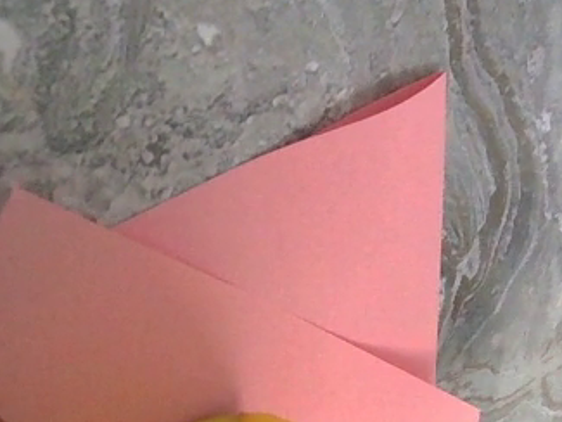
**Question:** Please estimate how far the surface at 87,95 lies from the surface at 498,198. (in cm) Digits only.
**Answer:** 9.2

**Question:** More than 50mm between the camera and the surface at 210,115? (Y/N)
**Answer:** Y.

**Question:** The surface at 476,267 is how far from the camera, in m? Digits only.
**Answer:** 0.135

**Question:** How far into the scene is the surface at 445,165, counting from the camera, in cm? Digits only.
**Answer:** 11.4

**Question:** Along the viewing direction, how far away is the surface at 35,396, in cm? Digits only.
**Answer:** 6.7

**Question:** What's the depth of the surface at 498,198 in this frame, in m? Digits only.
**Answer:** 0.132

